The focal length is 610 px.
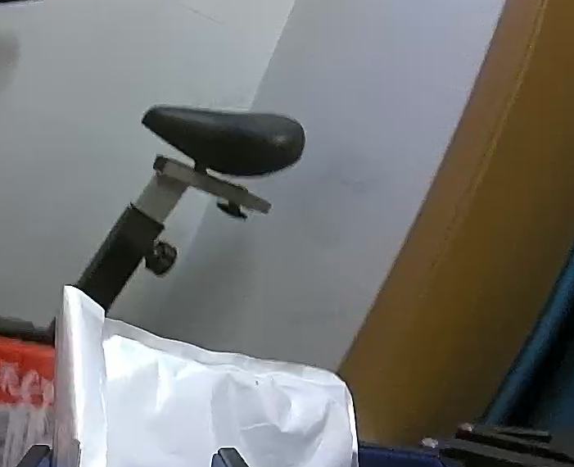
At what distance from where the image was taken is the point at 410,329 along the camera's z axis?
2.604ft

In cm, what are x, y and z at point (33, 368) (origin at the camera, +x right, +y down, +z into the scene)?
(-16.7, 8.8, 37.4)

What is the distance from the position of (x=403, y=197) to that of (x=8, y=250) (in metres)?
0.722

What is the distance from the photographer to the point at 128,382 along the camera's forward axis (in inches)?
6.08

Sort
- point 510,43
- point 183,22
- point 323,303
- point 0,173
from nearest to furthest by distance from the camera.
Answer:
point 510,43 → point 323,303 → point 0,173 → point 183,22

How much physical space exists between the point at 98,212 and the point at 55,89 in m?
0.256

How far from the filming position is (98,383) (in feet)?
0.474

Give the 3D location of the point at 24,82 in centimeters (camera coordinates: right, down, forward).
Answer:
(-45.1, -28.1, 100.0)

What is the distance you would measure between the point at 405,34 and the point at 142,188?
58.3 cm

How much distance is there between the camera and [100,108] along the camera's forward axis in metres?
1.090

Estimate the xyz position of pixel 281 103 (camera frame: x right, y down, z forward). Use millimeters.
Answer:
(-4, -249, 1169)

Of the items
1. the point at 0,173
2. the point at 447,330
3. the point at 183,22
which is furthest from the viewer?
the point at 183,22

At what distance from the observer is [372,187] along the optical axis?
0.913 metres

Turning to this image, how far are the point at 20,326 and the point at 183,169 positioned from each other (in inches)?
13.87

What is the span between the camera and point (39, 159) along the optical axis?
105.6 centimetres

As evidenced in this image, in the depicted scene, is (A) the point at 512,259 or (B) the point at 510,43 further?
(A) the point at 512,259

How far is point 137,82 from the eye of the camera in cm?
111.5

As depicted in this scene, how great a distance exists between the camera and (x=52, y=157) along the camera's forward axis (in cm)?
106.9

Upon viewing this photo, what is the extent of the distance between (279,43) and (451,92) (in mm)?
501

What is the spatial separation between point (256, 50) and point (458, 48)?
1.637ft

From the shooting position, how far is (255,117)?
907 millimetres

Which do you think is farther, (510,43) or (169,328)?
(169,328)

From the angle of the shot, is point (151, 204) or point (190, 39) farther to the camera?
point (190, 39)
